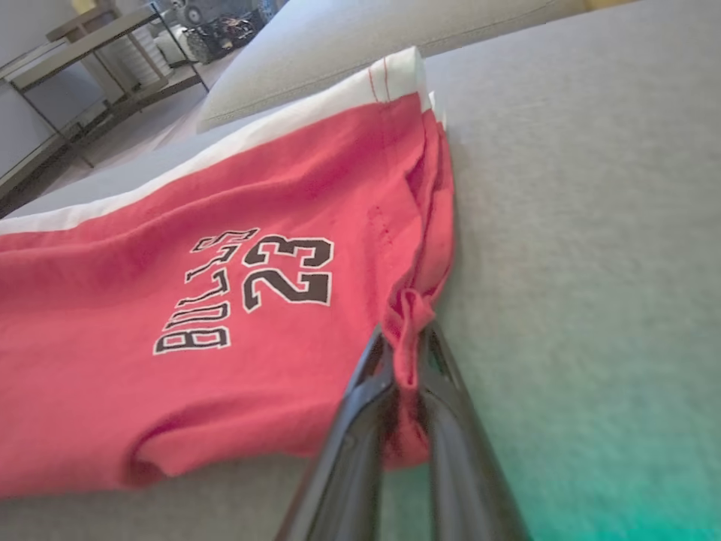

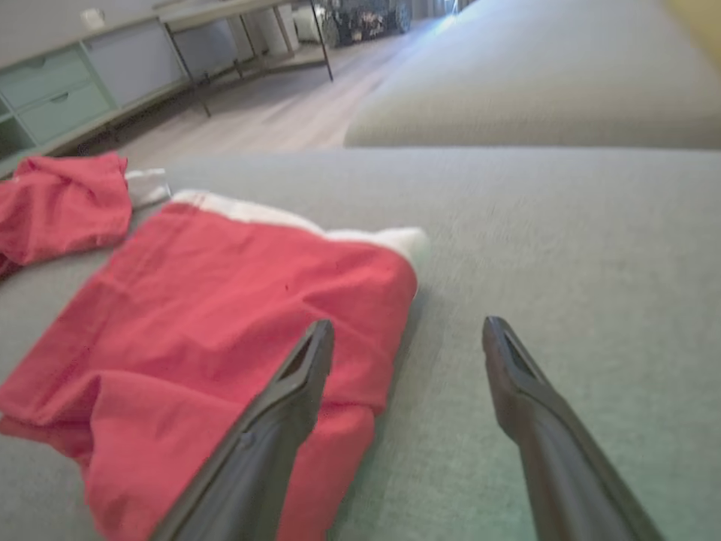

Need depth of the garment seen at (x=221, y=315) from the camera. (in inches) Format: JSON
{"answer_in": 6.6}
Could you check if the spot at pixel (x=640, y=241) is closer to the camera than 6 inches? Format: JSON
{"answer": false}
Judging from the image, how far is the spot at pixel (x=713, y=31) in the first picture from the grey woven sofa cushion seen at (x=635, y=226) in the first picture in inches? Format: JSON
{"answer_in": 5.7}
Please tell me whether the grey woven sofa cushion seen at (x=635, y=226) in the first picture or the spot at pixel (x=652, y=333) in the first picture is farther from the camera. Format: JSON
{"answer": "grey woven sofa cushion seen at (x=635, y=226) in the first picture"}
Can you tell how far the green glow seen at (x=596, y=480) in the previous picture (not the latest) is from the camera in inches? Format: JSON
{"answer_in": 2.6}
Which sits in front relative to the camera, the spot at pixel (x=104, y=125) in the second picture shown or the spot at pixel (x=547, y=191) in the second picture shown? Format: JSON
{"answer": "spot at pixel (x=547, y=191) in the second picture shown"}
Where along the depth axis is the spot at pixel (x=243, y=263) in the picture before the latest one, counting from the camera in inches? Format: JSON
{"answer_in": 5.6}
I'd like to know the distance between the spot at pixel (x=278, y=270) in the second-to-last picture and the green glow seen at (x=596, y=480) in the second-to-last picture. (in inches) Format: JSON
{"answer_in": 4.3}
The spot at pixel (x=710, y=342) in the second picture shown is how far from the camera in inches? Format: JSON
{"answer_in": 5.5}
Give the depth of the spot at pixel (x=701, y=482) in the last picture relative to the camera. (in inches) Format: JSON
{"answer_in": 4.2}
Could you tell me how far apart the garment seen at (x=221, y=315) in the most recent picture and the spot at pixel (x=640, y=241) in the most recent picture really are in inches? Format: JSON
{"answer_in": 8.8}
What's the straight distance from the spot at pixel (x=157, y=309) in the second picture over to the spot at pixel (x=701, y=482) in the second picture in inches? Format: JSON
{"answer_in": 9.1}
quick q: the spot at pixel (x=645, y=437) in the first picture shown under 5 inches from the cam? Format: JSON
{"answer": true}
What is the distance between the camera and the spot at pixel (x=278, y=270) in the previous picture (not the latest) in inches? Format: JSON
{"answer_in": 5.3}
